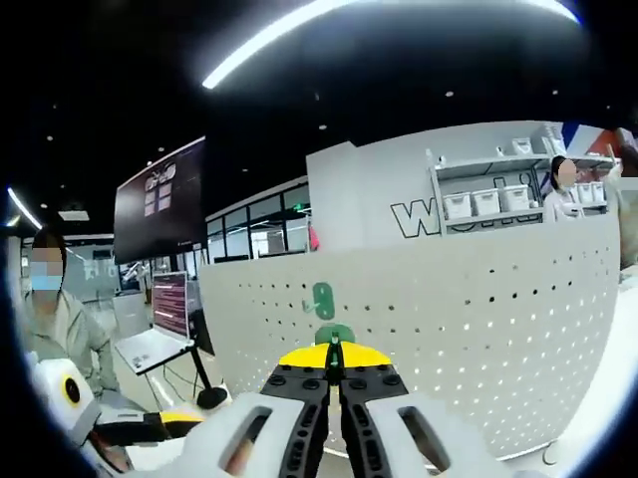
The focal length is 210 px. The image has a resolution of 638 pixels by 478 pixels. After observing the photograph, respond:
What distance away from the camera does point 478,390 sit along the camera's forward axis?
14.9 cm

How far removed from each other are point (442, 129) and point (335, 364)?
3.033 metres

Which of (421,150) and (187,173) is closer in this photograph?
(187,173)

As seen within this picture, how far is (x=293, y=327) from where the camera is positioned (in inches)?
10.22

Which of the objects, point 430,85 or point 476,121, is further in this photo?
point 476,121

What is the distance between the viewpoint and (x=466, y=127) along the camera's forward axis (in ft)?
6.724

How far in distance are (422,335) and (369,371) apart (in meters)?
0.140

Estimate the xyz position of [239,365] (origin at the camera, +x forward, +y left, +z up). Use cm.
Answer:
(33.4, 17.8, -23.6)

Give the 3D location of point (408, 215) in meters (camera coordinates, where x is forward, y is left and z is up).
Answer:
(2.517, -0.966, 0.369)

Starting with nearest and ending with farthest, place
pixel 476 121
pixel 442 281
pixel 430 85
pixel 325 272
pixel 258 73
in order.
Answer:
pixel 442 281 < pixel 325 272 < pixel 258 73 < pixel 430 85 < pixel 476 121

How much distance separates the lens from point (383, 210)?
8.745 feet

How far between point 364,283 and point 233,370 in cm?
35.4

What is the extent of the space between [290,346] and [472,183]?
2664 millimetres

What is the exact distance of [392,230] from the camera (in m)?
2.621

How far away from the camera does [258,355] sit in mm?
300

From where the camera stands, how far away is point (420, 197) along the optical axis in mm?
2439

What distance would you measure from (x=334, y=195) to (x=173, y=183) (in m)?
2.449

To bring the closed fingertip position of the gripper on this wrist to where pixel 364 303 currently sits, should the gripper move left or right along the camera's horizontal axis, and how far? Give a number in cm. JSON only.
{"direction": "right", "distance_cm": 2.3}

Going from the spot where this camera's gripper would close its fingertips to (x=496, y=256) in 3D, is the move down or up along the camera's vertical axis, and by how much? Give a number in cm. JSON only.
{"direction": "up", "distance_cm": 4.5}

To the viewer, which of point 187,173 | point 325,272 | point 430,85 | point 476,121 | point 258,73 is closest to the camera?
point 325,272

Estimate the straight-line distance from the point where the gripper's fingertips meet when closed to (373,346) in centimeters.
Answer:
10.5

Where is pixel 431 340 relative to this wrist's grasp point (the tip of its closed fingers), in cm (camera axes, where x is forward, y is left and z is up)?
(5.3, -8.9, -4.1)

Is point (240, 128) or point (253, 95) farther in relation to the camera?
point (240, 128)

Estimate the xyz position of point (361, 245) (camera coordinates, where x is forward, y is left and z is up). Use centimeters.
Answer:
(270.1, -38.7, -0.7)

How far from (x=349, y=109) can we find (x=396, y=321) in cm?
257.6

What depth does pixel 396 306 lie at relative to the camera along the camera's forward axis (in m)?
0.197

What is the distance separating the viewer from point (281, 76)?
1514 millimetres
